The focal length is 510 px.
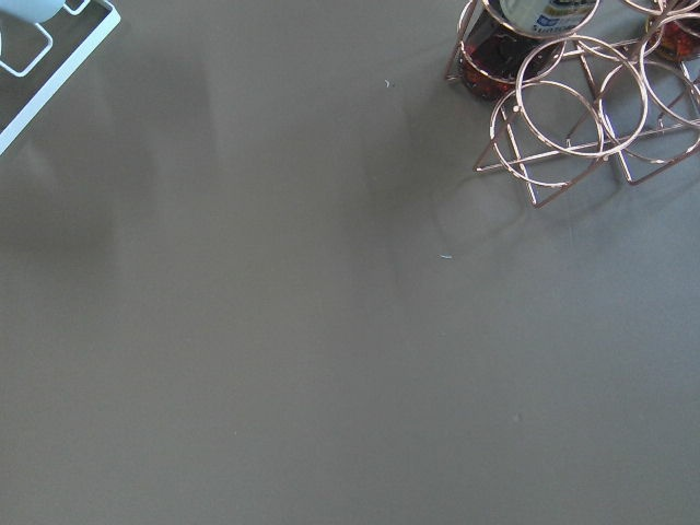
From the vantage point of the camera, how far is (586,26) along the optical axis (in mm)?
470

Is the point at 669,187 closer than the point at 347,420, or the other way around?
the point at 347,420

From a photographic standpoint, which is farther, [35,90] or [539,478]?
[35,90]

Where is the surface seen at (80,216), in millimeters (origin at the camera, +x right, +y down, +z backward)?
(-222, -41, -418)

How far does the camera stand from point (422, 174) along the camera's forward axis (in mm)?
437

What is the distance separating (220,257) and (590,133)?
1.110ft

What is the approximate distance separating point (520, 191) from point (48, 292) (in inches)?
15.64

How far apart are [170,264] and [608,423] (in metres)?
0.375

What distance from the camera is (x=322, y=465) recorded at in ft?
1.284

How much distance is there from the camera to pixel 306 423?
39.6 cm

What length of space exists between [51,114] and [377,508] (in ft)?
1.377

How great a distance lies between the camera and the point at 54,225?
41.6 cm

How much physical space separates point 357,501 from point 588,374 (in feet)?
0.690

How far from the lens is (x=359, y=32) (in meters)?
0.458

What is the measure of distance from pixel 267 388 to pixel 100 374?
5.14 inches

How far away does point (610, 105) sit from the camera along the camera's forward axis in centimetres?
45.6

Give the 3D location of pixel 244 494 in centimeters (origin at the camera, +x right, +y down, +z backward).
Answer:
(-8.0, 17.4, -38.5)

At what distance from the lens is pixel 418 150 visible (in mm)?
440

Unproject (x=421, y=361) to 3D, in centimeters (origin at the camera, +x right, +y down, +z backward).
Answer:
(5.7, 7.7, -40.8)

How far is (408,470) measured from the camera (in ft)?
1.290
